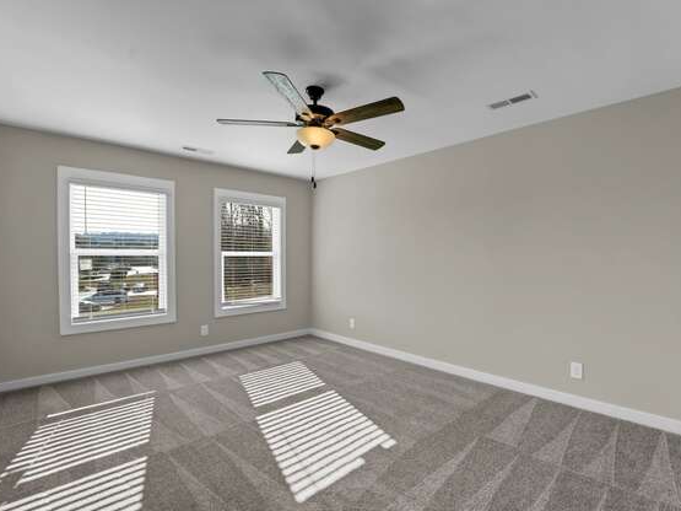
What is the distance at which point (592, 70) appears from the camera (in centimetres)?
233

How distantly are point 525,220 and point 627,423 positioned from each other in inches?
73.0

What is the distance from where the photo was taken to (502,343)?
3527 mm

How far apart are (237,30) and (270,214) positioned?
12.0 feet

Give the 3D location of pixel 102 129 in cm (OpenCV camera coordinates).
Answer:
(-232, -123, 368)

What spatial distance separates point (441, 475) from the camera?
214cm

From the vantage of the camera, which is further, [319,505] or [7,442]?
[7,442]

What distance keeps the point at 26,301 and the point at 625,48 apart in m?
5.35

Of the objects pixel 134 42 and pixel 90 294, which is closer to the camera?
pixel 134 42

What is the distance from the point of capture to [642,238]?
2.68 metres

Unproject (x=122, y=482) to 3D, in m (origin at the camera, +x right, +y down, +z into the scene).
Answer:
(-1.27, 1.33, 2.19)

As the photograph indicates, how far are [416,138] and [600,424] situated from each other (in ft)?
9.94

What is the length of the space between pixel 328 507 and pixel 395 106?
2290mm

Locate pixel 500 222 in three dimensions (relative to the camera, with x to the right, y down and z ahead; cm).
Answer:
(164, -33, 357)

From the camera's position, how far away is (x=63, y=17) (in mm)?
1996

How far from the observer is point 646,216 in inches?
105

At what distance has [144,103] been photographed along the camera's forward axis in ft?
10.0

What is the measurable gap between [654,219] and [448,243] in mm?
1838

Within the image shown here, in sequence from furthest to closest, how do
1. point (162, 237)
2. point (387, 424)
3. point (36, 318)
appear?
point (162, 237), point (36, 318), point (387, 424)

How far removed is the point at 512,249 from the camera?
11.4ft

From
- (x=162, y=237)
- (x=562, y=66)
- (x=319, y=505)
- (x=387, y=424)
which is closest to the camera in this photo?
(x=319, y=505)

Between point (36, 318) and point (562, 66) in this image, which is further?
point (36, 318)

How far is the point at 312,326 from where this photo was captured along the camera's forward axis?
5.96 meters
